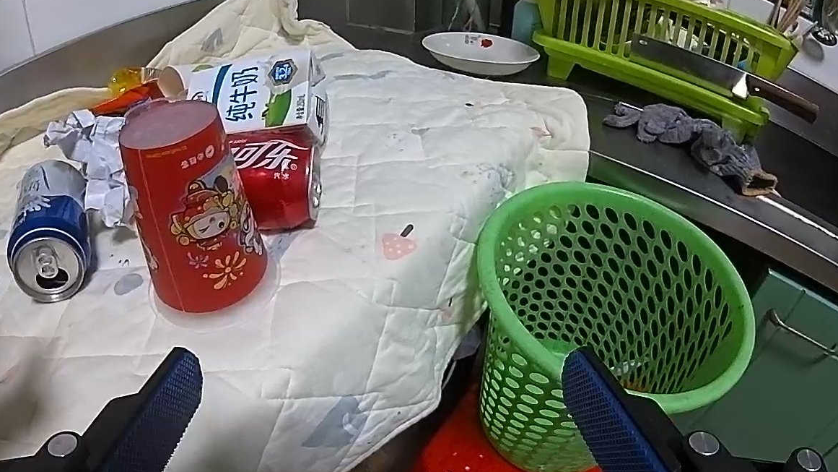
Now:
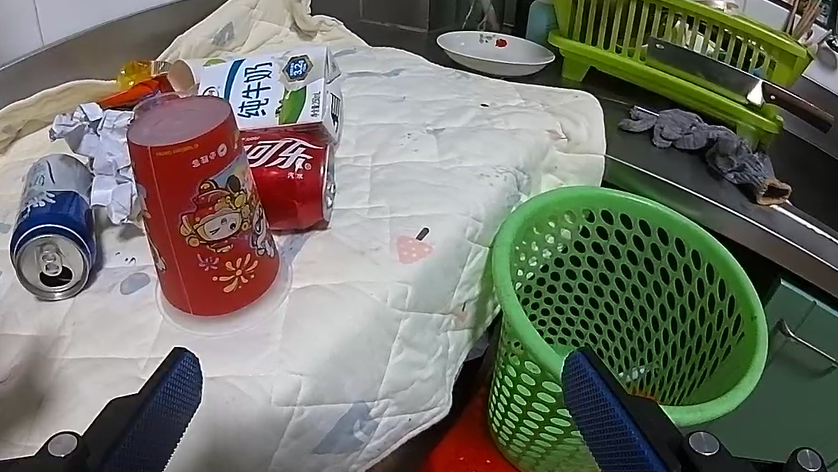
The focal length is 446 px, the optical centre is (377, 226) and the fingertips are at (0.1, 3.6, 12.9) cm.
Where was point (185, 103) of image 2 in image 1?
[174, 108]
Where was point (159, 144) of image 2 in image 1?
[148, 147]
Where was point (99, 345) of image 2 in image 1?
[95, 344]
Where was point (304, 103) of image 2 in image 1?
[290, 105]
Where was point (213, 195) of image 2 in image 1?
[202, 195]
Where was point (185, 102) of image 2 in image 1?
[175, 106]
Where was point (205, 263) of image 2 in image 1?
[195, 261]
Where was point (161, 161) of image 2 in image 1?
[150, 163]
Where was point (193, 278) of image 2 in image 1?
[183, 276]
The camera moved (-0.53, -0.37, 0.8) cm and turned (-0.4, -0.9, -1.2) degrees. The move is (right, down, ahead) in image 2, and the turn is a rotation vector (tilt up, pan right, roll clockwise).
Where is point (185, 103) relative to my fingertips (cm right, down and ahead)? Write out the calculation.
In image 1: (174, 108)
Lens distortion: too large to triangulate
Depth by eye ≈ 21.3 cm
Right of the camera ≈ -10.1 cm
Down from the camera ≈ -6.5 cm
Offset = (right, down, depth) − fingertips = (-10.1, -6.5, 21.3) − (0.1, 3.6, 12.9) = (-10.2, -10.1, 8.4) cm
Between the fingers? no
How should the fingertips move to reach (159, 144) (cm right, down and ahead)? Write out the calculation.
In image 1: (148, 147)
Lens distortion: too large to triangulate
Depth by eye ≈ 18.1 cm
Right of the camera ≈ -9.8 cm
Down from the camera ≈ -3.7 cm
Offset = (right, down, depth) − fingertips = (-9.8, -3.7, 18.1) − (0.1, 3.6, 12.9) = (-9.9, -7.3, 5.2) cm
Between the fingers? no
